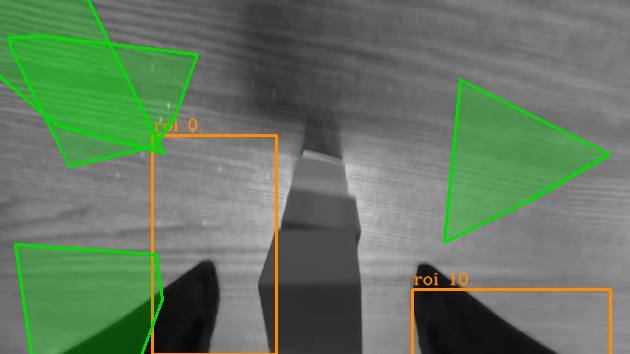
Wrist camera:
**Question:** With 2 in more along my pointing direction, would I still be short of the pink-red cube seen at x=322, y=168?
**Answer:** yes

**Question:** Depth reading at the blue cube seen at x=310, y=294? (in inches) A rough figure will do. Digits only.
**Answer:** 3

